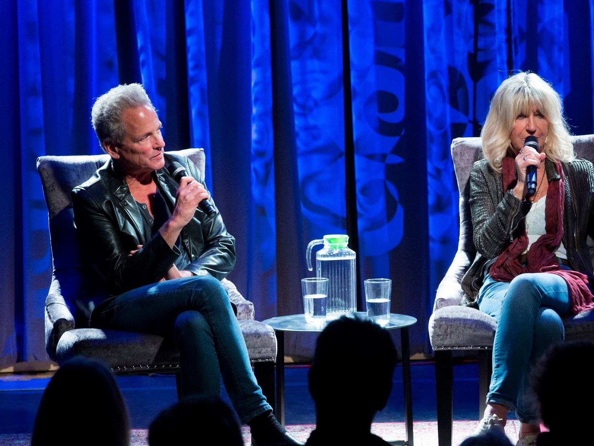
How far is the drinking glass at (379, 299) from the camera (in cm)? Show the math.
Opposite edges: (381, 278), (381, 326)
True span: about 14.8 cm
Apparent span = 326 - 278 = 48 px
Focal length: about 2580 px
Distance from the camera = focal length * true span / apparent span = 2580 * 14.8 / 48 = 795.5 cm
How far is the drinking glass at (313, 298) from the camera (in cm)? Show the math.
Opposite edges: (314, 277), (314, 322)
True span: about 14.0 cm
Apparent span = 322 - 277 = 45 px
Distance from the camera = focal length * true span / apparent span = 2580 * 14.0 / 45 = 802.7 cm
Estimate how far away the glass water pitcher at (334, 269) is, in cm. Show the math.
Opposite edges: (324, 235), (348, 313)
True span: about 25.6 cm
Apparent span = sqrt((348 - 324)^2 + (313 - 235)^2) = 82 px
Distance from the camera = focal length * true span / apparent span = 2580 * 25.6 / 82 = 805.5 cm
